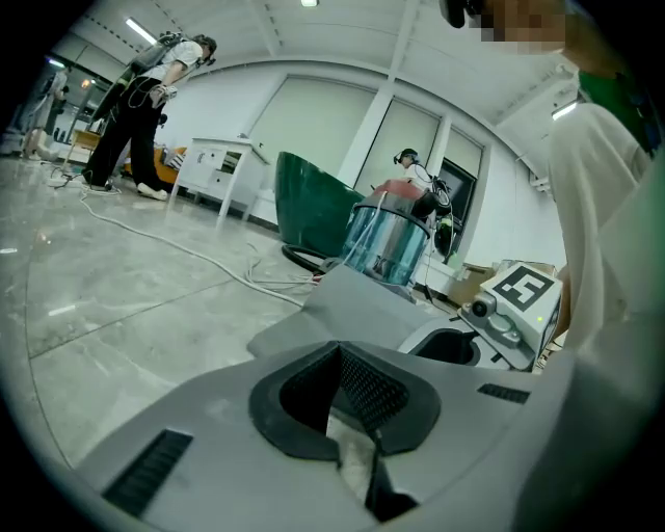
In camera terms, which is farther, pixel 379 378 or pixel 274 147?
pixel 274 147

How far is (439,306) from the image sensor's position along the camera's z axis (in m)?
1.20

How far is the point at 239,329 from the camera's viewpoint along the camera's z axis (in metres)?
0.19

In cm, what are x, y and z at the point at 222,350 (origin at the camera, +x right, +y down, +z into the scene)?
(-12.9, 9.6, 14.3)

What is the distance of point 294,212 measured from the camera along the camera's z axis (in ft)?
3.53

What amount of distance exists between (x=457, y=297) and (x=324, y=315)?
6.293 feet

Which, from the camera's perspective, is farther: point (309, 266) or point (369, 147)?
point (369, 147)

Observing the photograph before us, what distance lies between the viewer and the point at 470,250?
1.66 meters

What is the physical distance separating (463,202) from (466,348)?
8.673 ft

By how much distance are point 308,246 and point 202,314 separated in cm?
102.6

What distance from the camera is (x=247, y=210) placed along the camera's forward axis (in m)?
1.69

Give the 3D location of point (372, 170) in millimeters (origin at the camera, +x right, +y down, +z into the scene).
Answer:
(450, -1201, 1783)

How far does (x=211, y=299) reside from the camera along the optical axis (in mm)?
212

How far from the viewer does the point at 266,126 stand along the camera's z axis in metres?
1.72

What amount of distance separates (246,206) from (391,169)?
184.7 centimetres

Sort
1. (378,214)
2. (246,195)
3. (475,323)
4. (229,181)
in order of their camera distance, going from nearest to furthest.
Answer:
(475,323) < (378,214) < (229,181) < (246,195)

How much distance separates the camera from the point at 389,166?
5.789 feet

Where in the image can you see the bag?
(353, 302)
